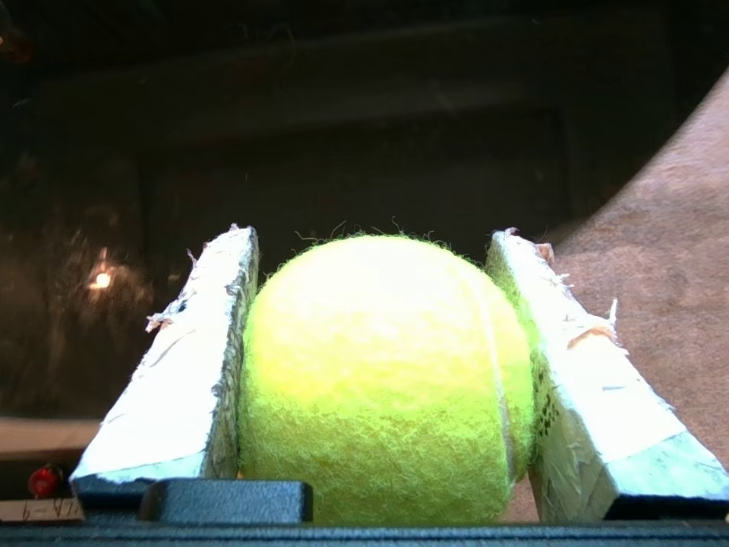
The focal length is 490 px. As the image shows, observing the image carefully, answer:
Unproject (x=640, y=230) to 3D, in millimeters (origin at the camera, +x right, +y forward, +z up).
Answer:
(389, 715, 61)

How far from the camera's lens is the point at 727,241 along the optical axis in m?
0.715

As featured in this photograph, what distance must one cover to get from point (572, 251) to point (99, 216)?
630 mm

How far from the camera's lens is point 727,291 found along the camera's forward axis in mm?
715

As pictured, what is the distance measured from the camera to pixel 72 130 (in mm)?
284

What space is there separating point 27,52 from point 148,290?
16.6cm

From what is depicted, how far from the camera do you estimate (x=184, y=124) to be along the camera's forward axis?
28.5cm

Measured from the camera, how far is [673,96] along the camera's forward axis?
0.939 ft

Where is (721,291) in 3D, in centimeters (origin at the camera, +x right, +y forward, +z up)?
(50.2, 71.5, -2.5)

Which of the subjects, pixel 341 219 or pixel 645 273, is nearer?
pixel 341 219

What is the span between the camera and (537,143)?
0.287 m

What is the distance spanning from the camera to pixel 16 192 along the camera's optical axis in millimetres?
283

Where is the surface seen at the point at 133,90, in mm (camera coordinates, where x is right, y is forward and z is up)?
(-141, 285, 112)

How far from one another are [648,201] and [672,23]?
486 millimetres

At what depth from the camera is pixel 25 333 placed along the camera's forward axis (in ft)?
0.926

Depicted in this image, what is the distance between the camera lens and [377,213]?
286 mm

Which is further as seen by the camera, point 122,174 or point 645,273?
point 645,273

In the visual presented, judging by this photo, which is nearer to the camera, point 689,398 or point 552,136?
point 552,136

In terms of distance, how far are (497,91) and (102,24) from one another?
241 mm

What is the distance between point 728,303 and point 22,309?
84.2cm

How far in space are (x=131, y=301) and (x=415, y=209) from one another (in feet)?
0.586
